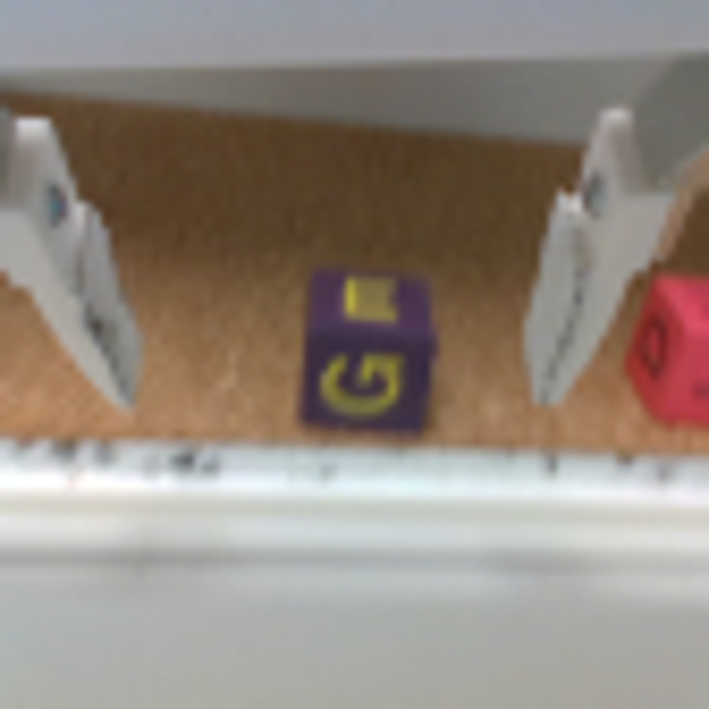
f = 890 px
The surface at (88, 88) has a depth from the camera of 13.7 inches.
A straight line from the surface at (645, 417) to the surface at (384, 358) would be 2.9 inches long.
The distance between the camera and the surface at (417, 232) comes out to 11.4 inches.
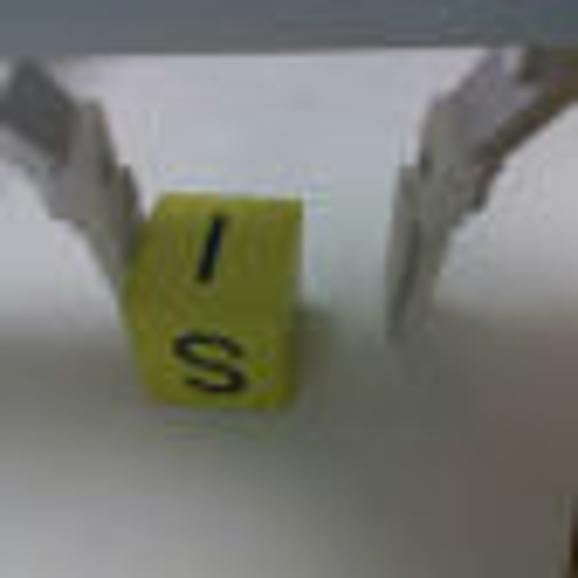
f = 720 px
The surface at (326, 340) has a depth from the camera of 7.0 inches.
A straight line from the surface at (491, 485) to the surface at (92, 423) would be 3.5 inches long.
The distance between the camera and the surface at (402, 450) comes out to 6.2 inches.
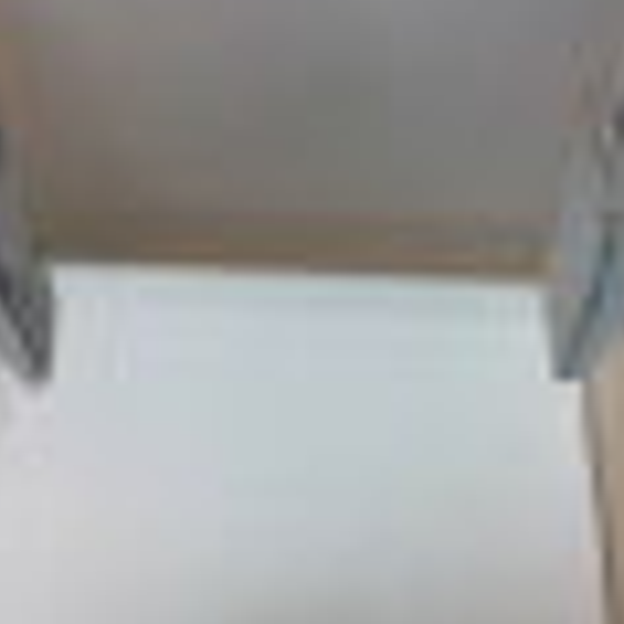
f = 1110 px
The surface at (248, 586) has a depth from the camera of 12.0 inches.
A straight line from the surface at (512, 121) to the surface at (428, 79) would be 1.6 inches long.
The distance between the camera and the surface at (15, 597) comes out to 12.0 inches.
